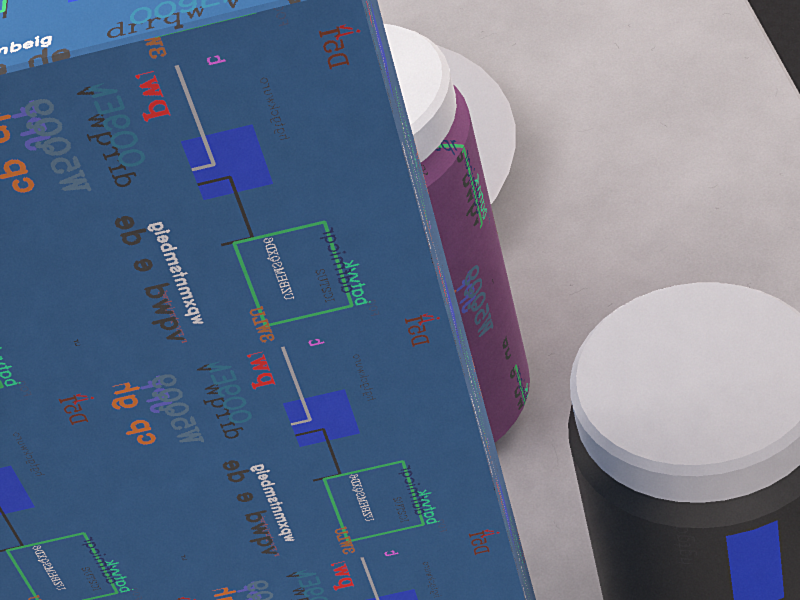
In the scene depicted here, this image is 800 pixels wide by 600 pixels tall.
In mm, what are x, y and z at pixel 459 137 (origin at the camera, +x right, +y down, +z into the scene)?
(18, -50, 529)

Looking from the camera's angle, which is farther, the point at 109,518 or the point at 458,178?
the point at 458,178

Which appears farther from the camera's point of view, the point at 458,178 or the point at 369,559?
the point at 458,178

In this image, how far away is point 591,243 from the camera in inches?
26.40

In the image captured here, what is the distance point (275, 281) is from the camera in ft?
1.103

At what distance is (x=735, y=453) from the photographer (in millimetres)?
438

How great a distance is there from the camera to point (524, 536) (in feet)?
1.902

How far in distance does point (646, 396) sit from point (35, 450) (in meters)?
0.171

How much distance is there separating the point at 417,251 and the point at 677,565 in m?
0.168

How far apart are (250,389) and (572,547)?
0.794 ft

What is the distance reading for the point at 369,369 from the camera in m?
0.356

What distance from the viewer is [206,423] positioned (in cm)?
36.2

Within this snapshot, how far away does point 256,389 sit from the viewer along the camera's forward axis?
356 millimetres

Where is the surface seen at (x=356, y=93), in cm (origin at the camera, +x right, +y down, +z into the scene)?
(-0.8, -3.7, 30.7)

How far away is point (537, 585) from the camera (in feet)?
1.853

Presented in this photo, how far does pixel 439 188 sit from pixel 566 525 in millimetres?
131

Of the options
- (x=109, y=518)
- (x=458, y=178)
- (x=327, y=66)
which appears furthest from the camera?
(x=458, y=178)

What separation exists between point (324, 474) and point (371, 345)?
4.0 cm

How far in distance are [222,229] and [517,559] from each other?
0.146m

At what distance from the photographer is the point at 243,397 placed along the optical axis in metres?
0.358

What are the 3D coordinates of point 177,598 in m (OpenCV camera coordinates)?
(-0.052, 0.069, 0.402)

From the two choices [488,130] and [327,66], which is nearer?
[327,66]

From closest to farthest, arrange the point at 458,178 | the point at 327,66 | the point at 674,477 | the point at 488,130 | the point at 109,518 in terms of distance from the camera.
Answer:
the point at 327,66 → the point at 109,518 → the point at 674,477 → the point at 458,178 → the point at 488,130
